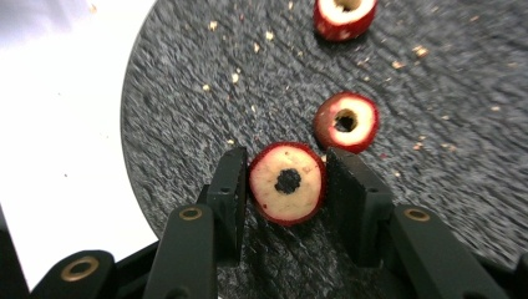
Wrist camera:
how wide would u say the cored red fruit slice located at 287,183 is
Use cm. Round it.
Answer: Around 3 cm
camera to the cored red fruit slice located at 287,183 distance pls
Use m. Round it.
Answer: Around 0.10 m
